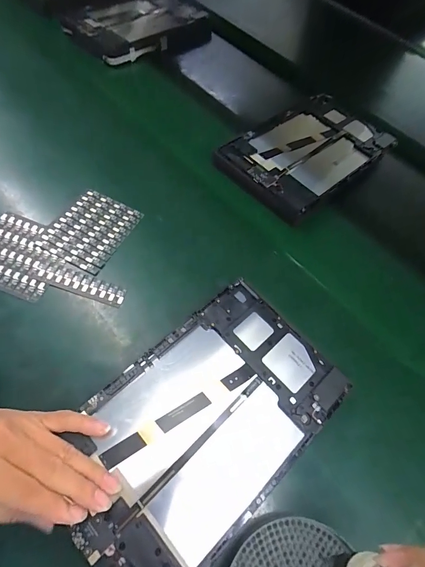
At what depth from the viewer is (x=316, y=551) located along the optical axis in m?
0.25

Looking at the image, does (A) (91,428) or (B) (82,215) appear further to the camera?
(B) (82,215)

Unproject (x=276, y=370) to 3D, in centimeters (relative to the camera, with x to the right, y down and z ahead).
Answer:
(5.8, 8.0, 29.9)

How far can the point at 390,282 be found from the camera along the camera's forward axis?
431mm

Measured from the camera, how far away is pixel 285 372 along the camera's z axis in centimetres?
29.9

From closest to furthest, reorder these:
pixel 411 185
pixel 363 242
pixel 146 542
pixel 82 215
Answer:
pixel 146 542 < pixel 82 215 < pixel 363 242 < pixel 411 185

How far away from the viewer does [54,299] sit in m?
0.34

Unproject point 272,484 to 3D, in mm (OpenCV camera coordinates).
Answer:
(47, 158, 257)

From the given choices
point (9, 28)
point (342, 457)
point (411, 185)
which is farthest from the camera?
point (9, 28)

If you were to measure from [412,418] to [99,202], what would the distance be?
410mm

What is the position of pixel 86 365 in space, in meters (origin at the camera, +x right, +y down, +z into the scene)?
(-0.118, 0.077, 0.307)

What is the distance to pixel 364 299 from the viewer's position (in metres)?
0.40

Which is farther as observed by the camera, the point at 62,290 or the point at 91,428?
the point at 62,290

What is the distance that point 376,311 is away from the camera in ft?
1.29

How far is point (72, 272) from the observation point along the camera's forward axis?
0.35 meters

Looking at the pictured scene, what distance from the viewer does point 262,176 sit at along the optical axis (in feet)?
1.39

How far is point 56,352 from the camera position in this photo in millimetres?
308

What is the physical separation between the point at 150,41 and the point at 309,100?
0.30m

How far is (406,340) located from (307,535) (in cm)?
22.9

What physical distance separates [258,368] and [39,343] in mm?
209

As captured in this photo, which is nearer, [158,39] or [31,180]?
[158,39]

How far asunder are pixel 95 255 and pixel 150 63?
414mm

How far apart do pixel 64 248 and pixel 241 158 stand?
25.5 centimetres
